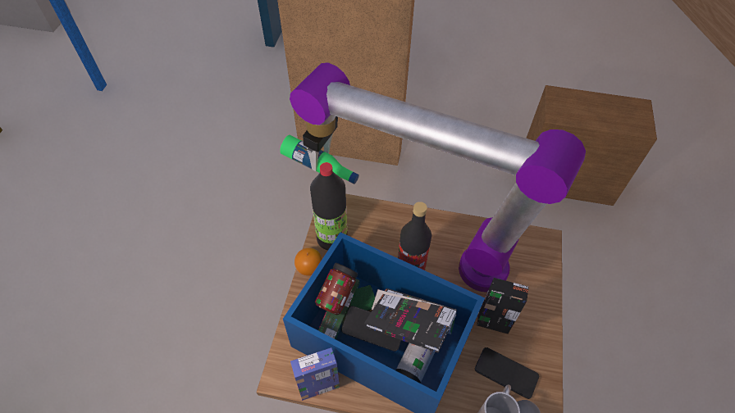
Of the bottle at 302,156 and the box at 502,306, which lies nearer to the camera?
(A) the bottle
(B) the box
B
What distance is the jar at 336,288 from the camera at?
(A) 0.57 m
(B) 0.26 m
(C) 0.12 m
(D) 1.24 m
D
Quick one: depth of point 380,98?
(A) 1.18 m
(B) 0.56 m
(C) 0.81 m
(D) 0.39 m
A
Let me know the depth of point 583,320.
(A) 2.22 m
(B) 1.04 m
A
